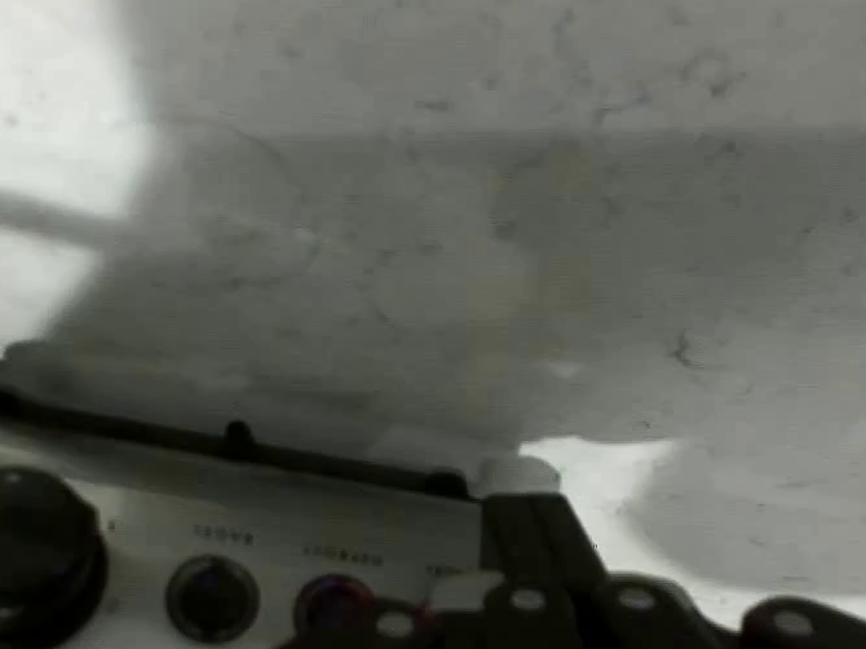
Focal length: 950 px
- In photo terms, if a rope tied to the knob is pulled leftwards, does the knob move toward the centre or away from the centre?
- away from the centre
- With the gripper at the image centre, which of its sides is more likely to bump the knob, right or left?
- left
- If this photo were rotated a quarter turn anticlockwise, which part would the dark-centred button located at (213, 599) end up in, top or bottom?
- bottom
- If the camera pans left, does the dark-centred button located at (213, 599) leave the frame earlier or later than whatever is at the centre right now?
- later
